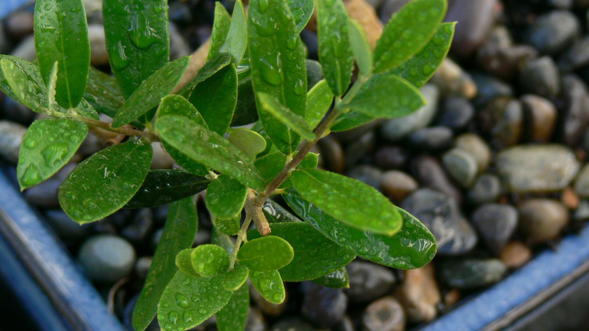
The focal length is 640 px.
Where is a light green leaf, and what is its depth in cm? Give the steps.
Location: (348, 200)
Endpoints: (293, 174), (401, 225)
Size in the image = sqrt((401 - 293)**2 + (225 - 174)**2) = 119 px
Actual size ~ 2.9 cm
Depth = focal length * actual size / size in the image = 640 * 2.9 / 119 = 15.6 cm
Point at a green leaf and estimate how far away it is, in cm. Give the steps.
Location: (372, 242)
Endpoints: (282, 195), (434, 254)
Size in the image = sqrt((434 - 282)**2 + (254 - 195)**2) = 163 px
Actual size ~ 4.7 cm
Depth = focal length * actual size / size in the image = 640 * 4.7 / 163 = 18.5 cm
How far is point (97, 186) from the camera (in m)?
0.176
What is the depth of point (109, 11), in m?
0.191
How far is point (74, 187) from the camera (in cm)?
17.4
